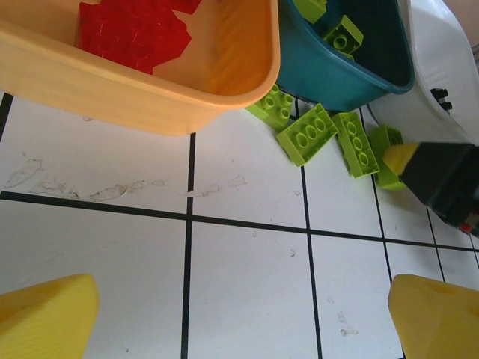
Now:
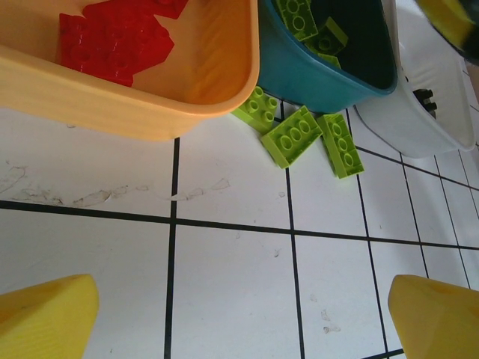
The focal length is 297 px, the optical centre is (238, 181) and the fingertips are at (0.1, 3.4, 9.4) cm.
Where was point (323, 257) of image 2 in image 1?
[339, 257]
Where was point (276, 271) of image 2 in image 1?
[293, 270]
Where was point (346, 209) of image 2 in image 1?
[361, 209]
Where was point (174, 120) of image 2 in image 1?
[191, 112]
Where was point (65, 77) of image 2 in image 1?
[87, 62]
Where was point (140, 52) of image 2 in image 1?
[158, 45]
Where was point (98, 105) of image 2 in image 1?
[117, 95]
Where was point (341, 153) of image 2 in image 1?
[356, 152]
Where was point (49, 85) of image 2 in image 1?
[71, 72]
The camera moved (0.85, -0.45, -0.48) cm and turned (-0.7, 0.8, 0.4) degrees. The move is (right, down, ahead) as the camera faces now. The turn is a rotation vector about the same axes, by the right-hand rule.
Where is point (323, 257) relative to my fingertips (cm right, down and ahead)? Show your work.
In image 1: (339, 257)
Lens distortion: small
Corrected for the turn = (339, 257) rotated by (0.7, -0.8, -0.4) degrees = (335, 252)
Shift in x = 335 − 323 = 12 px
Pixels from centre = 335 − 238 = 97 px
Depth = (focal length × move right − pixels from centre × move ahead) ÷ shift = (297 × 0.85 − 97 × (-0.48)) ÷ 12 = (252.45 − (-46.56)) ÷ 12 = 299.01 ÷ 12 = 24.9 cm
Right of the camera = (x − centre x) × depth ÷ focal length = (323 − 238) × 24.9 ÷ 297 = 7.1 cm
Down from the camera = (y − centre y) × depth ÷ focal length = (257 − 181) × 24.9 ÷ 297 = 6.4 cm
Offset = (right, down, depth) − fingertips = (7.1, 6.4, 24.9) − (0.1, 3.4, 9.4) = (7.0, 3.0, 15.5) cm
Is that point where the fingertips would close? no
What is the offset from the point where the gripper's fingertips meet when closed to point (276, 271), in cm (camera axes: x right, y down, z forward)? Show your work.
In image 1: (293, 270)
Lens distortion: small
Corrected for the turn = (293, 270) rotated by (0.7, -0.8, -0.4) degrees = (289, 265)
Shift in x = 289 − 276 = 13 px
Pixels from centre = 289 − 238 = 51 px
Depth = (focal length × move right − pixels from centre × move ahead) ÷ shift = (297 × 0.85 − 51 × (-0.48)) ÷ 13 = (252.45 − (-24.48)) ÷ 13 = 276.93 ÷ 13 = 21.3 cm
Right of the camera = (x − centre x) × depth ÷ focal length = (276 − 238) × 21.3 ÷ 297 = 2.7 cm
Down from the camera = (y − centre y) × depth ÷ focal length = (271 − 181) × 21.3 ÷ 297 = 6.5 cm
Offset = (right, down, depth) − fingertips = (2.7, 6.5, 21.3) − (0.1, 3.4, 9.4) = (2.6, 3.1, 11.9) cm
Is that point where the fingertips would close? no
